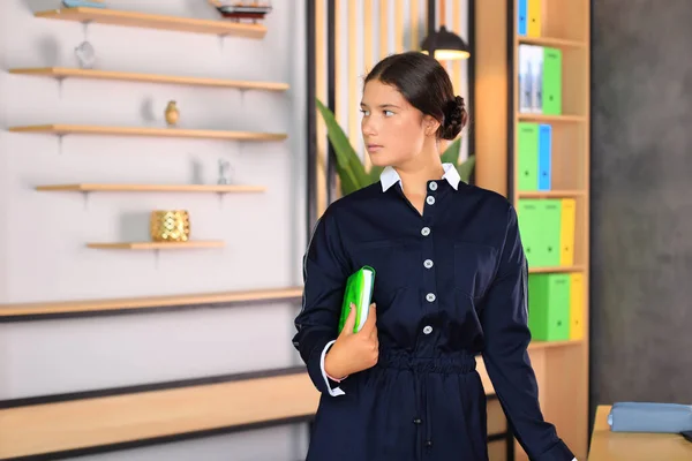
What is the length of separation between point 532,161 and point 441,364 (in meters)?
2.97

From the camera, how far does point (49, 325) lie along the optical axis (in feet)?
12.0

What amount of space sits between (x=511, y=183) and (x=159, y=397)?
5.97ft

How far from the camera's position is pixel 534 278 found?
179 inches

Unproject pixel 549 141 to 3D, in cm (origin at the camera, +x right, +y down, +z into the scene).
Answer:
(94, -41, 453)

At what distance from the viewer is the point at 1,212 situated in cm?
356

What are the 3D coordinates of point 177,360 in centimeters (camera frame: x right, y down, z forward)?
(-68, 52, 397)

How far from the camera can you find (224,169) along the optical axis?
12.9 ft

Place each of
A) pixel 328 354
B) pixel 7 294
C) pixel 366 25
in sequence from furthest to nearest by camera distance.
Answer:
pixel 366 25
pixel 7 294
pixel 328 354

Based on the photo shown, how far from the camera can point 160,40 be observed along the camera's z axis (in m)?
3.90

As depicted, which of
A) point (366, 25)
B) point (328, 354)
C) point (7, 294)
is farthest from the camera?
point (366, 25)

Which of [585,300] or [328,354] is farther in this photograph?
[585,300]

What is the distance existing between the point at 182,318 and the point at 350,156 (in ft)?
3.16

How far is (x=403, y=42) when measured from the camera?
4.51 meters

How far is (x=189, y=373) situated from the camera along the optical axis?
13.1 ft

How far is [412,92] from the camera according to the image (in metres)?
1.58

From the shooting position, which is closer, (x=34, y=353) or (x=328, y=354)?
(x=328, y=354)

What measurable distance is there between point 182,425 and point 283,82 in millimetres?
1508

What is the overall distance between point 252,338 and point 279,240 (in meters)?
0.43

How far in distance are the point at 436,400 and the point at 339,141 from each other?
2556mm

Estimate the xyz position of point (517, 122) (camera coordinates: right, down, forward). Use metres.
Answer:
(0.77, -0.48, 4.41)

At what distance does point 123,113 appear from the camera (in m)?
3.81

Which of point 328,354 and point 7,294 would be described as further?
point 7,294
